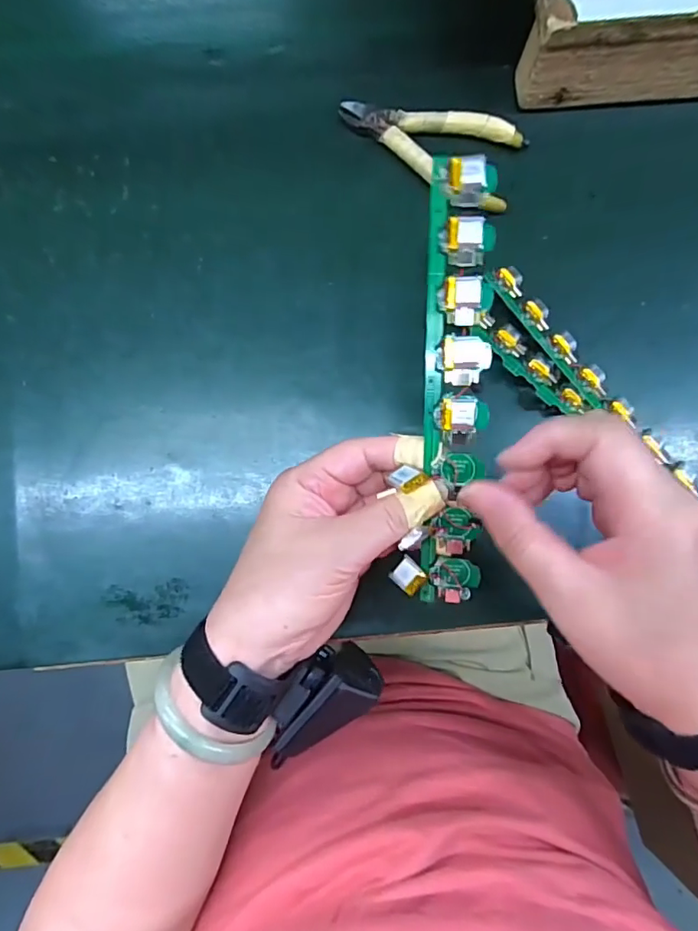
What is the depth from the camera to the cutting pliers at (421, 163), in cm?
33.9
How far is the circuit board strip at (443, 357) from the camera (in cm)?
24.4
